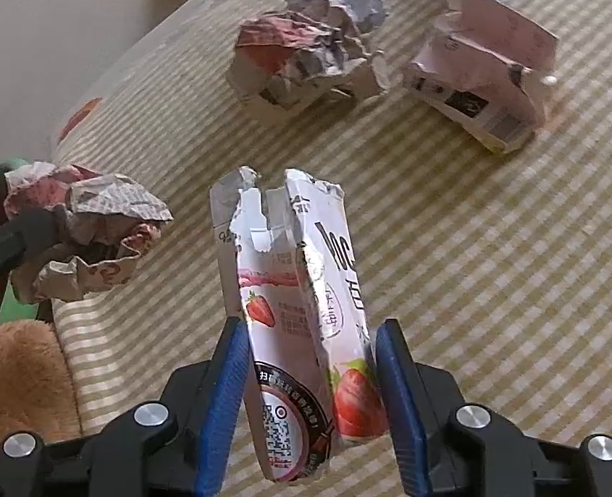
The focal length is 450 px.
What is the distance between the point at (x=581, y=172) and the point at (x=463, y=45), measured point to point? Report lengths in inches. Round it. 3 in
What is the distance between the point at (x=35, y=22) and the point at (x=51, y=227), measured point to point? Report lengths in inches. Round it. 23 in
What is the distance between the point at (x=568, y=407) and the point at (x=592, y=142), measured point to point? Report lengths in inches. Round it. 5 in
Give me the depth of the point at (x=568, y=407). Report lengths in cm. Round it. 15 cm
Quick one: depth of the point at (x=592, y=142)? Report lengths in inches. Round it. 7 in
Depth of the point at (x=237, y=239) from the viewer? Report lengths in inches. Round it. 5 in
